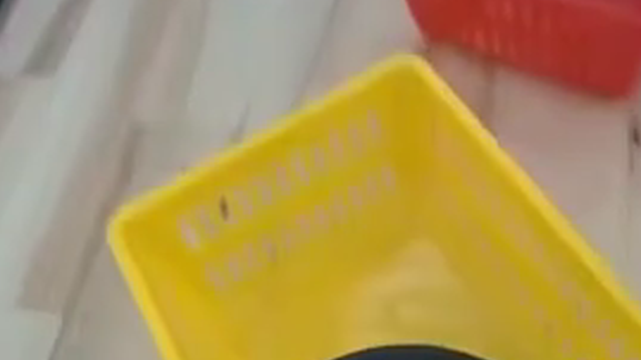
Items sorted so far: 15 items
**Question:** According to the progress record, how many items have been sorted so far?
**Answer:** 15 items

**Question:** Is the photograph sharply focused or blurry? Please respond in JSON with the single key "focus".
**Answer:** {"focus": "blurry"}

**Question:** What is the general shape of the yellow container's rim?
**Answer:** Rectangular with rounded corners

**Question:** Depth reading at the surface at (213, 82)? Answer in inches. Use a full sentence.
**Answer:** The camera sees the surface at (213, 82) at a depth of 14 inches.

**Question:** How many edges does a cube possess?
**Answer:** A cube possesses twelve edges.

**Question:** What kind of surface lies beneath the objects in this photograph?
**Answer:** A light, wood-patterned surface

